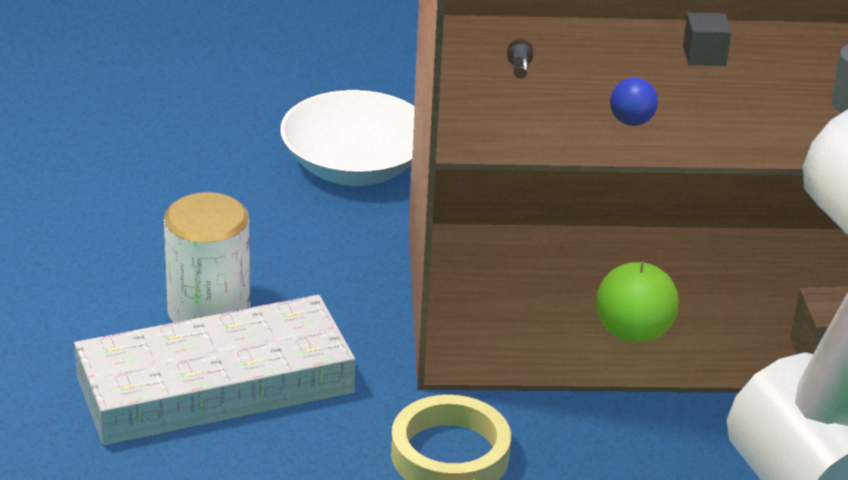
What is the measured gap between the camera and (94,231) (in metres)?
1.94

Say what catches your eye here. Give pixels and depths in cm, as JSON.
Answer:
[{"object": "can", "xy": [206, 256], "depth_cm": 175.6}, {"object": "cube", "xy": [707, 39], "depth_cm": 175.6}]

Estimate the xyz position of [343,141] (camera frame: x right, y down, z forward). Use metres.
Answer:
(-0.083, -0.101, 2.074)

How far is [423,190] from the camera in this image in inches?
66.93

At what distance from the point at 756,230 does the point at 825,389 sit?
0.53 m

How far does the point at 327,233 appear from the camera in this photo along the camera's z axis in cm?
194.9

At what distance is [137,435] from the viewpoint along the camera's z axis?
1.69 meters

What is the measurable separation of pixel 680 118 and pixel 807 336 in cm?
24.0

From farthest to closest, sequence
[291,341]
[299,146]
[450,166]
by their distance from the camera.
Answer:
[299,146] → [291,341] → [450,166]

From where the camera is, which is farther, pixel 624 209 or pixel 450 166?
pixel 624 209

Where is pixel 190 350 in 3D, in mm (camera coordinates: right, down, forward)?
(-200, 95, 1731)

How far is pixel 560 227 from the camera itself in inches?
77.29

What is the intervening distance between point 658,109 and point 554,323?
9.46 inches

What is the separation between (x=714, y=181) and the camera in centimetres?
194.2

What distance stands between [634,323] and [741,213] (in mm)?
242

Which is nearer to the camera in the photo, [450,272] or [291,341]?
[291,341]

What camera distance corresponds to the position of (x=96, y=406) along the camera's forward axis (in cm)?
168.0

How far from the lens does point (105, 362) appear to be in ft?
5.62
